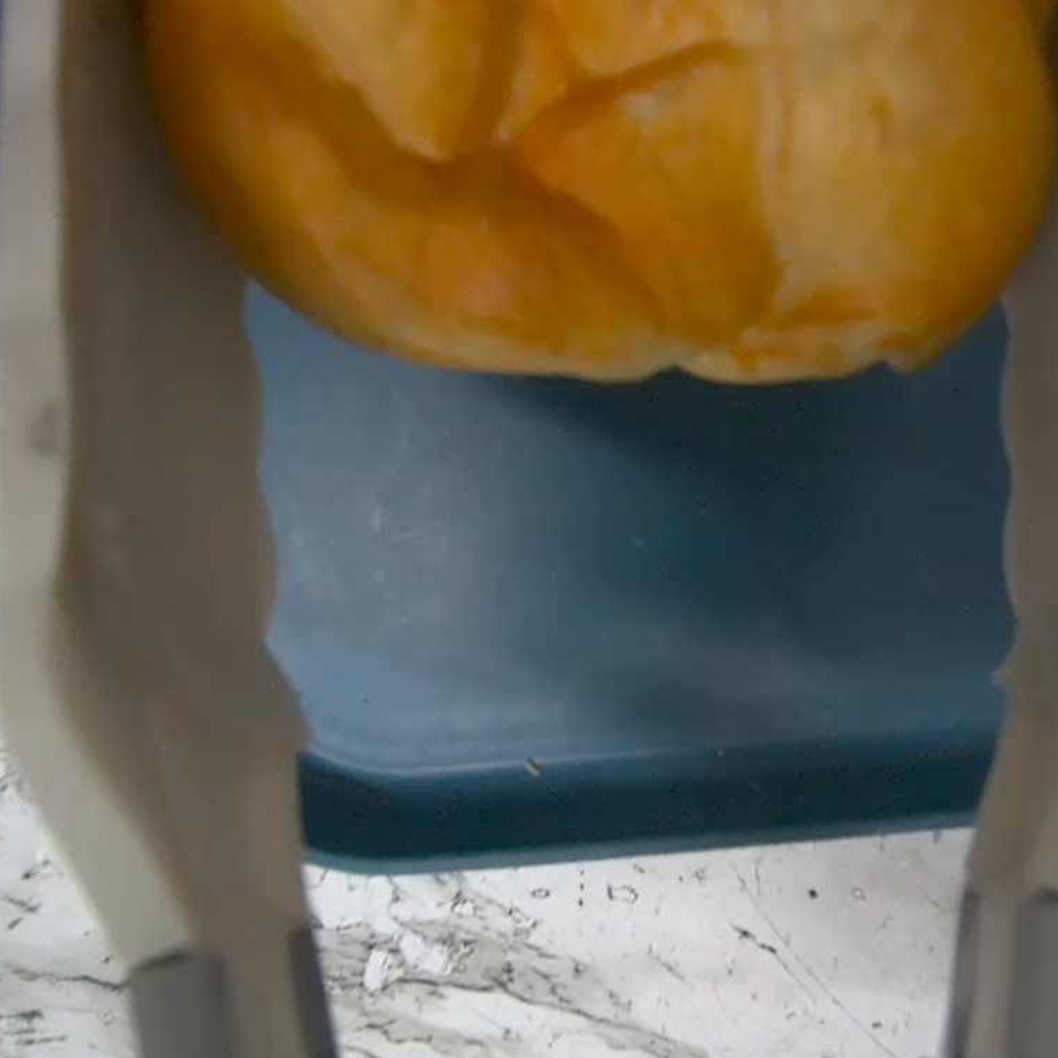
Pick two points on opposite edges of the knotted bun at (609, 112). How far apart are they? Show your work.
Physical size ~ 7.3 cm
Opposite edges: (159, 112), (1054, 112)
Size in the image = 1054 - 159 = 895 px
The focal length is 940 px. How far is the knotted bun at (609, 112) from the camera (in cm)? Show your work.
Distance from the camera = focal length * physical size / size in the image = 940 * 7.3 / 895 = 7.7 cm
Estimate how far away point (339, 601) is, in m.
0.14
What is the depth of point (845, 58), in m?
0.07
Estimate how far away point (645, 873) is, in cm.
16.1
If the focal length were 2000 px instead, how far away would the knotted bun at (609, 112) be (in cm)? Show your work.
Distance from the camera = focal length * physical size / size in the image = 2000 * 7.3 / 895 = 16.3 cm
